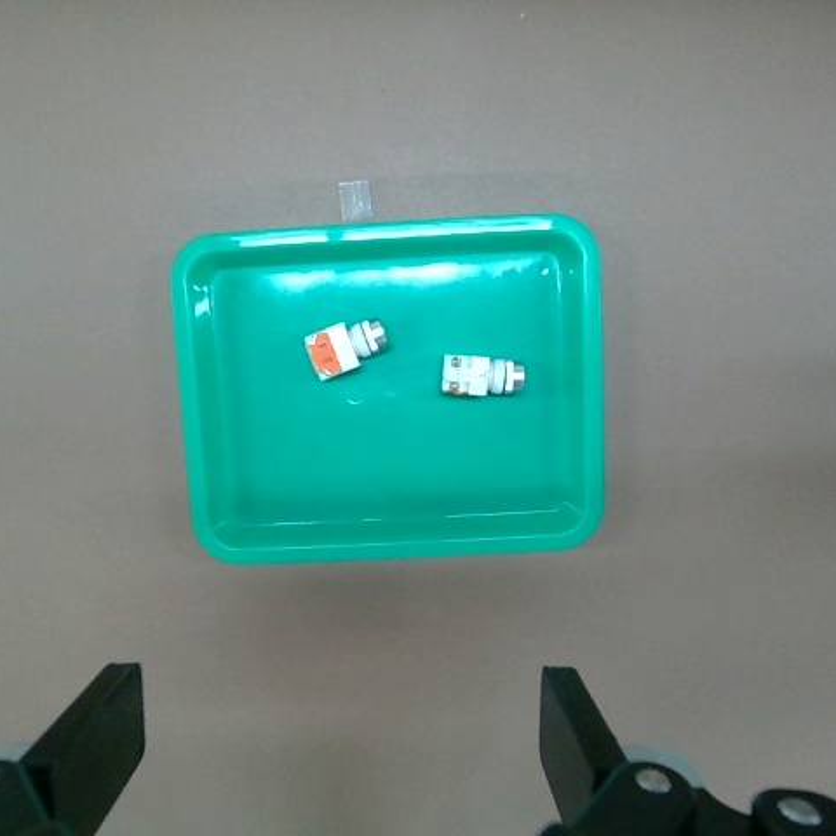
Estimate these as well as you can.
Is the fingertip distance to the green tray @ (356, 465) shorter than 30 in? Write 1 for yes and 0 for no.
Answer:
1
